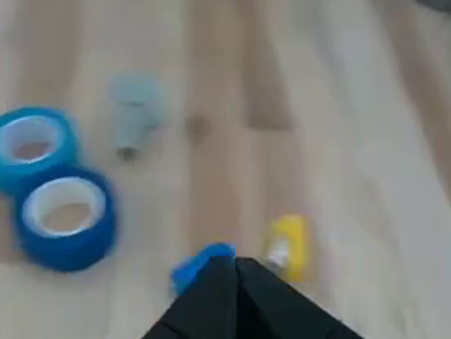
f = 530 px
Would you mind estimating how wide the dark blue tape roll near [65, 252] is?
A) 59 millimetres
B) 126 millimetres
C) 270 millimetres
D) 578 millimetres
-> A) 59 millimetres
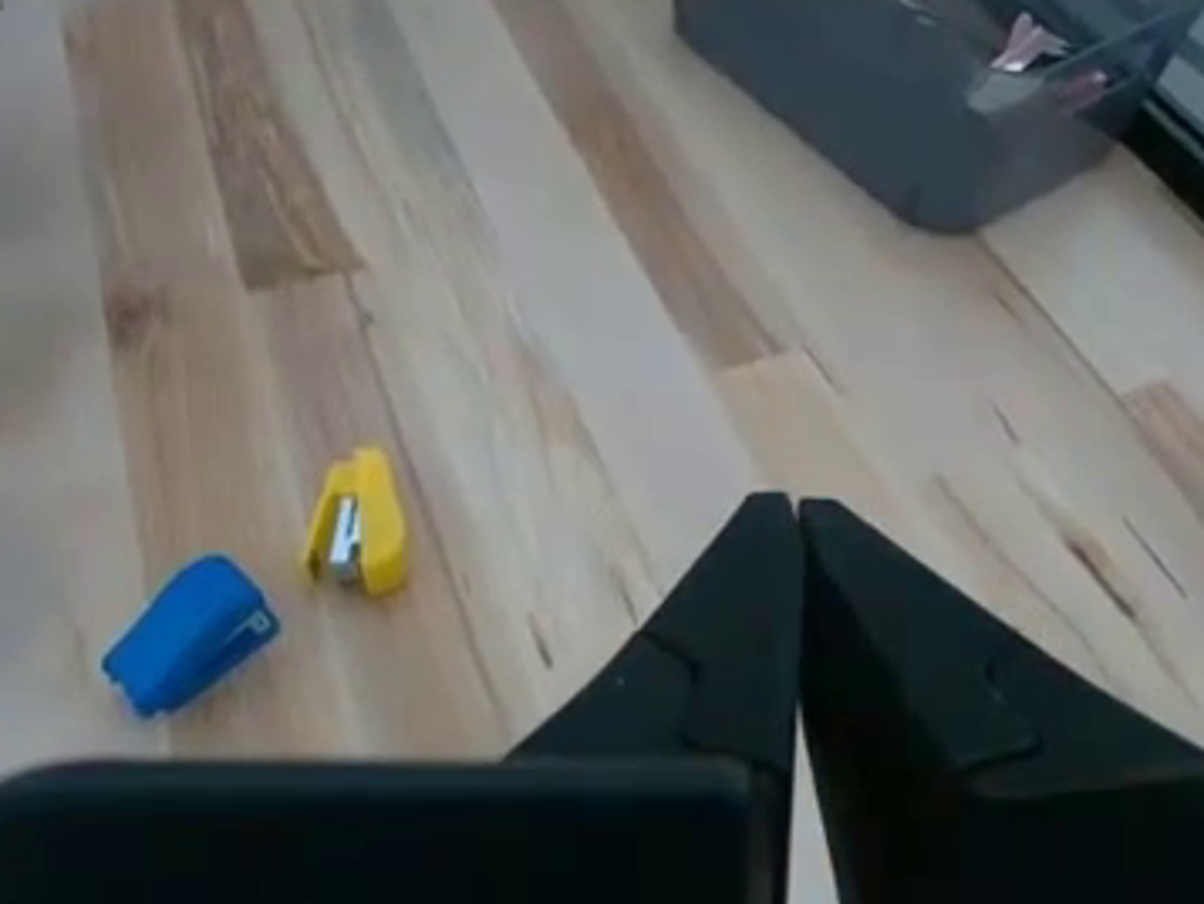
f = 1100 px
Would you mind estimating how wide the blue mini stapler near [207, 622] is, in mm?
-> 24 millimetres
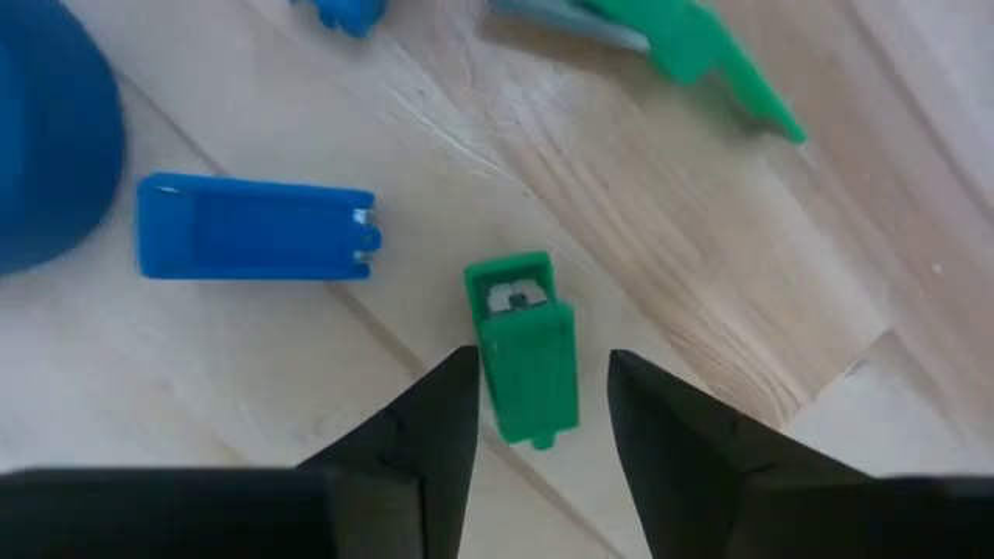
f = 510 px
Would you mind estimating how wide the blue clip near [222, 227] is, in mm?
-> 16 millimetres
